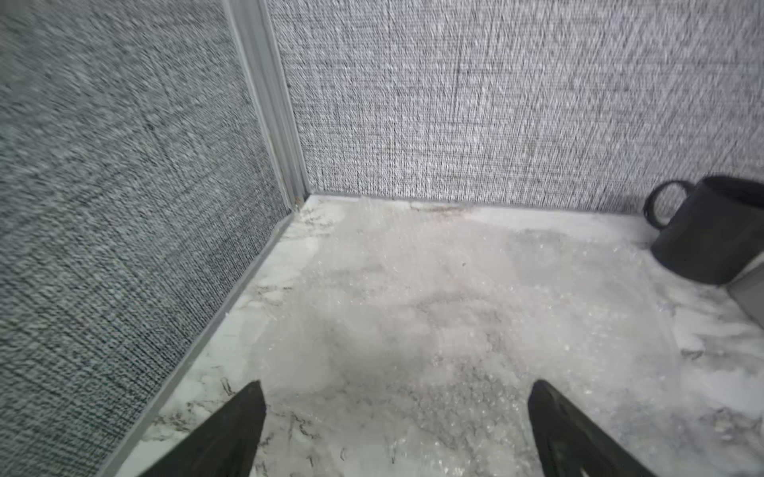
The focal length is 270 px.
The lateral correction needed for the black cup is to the right.
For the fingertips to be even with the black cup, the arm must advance 8 inches.
